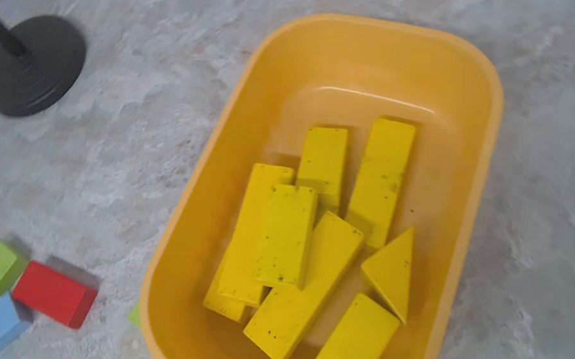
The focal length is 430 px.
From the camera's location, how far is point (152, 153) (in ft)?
1.231

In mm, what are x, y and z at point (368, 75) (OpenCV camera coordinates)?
(63, -75, 340)

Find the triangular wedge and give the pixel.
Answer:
(393, 270)

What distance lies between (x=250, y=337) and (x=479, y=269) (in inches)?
6.02

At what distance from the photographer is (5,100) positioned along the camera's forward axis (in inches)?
16.48

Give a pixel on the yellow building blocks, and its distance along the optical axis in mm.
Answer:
(296,253), 265 mm

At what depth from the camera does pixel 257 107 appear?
32.3cm

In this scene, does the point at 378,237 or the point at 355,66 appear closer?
the point at 378,237

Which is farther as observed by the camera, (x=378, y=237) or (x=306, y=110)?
(x=306, y=110)

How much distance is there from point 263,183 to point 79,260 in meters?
0.168

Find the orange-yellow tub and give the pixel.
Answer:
(365,22)

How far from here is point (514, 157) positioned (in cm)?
31.0

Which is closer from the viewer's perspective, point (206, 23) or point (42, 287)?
point (42, 287)

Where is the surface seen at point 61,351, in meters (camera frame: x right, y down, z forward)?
(-0.169, 0.119, 0.314)

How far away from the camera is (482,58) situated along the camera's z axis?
26.9 centimetres

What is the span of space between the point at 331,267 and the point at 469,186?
92 mm

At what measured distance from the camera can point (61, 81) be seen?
0.419 m

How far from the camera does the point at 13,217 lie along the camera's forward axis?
1.235 ft

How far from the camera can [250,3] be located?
42.6 centimetres

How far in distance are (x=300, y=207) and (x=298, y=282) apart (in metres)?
0.044
